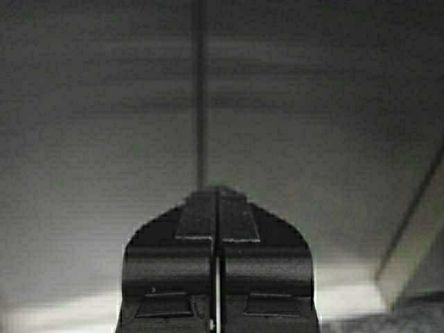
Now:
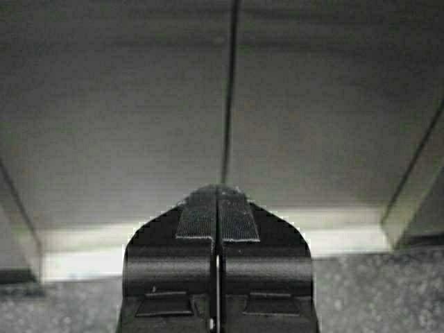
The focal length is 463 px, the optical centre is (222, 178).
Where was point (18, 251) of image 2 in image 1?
out of view
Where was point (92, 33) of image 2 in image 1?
[44, 102]
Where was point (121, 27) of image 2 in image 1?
[75, 94]
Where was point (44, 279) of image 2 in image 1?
out of view
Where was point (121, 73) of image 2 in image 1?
[80, 141]
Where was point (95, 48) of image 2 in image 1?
[48, 117]
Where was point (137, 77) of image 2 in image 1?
[99, 143]
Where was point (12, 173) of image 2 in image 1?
out of view
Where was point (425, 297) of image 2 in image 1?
out of view
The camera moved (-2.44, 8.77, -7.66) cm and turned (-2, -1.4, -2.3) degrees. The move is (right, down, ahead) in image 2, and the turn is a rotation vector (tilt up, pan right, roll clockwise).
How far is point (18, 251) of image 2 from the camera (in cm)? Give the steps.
In image 1: out of view, so can't triangulate
Estimated depth ≈ 107.5 cm
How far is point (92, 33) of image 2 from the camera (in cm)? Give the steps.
In image 1: (44, 102)
Lens distortion: small
Corrected for the turn = (44, 102) rotated by (2, 1.4, 2.3) degrees = (59, 79)
Shift in y = 79 − 33 = 46 px
Pixels from centre = 79 − 178 = -99 px
Depth = (focal length × move down − pixels from centre × move ahead) ÷ shift = (463 × 8.77 − (-99) × (-7.66)) ÷ 46 = (4060.51 − 758.34) ÷ 46 = 3302.17 ÷ 46 = 71.8 cm
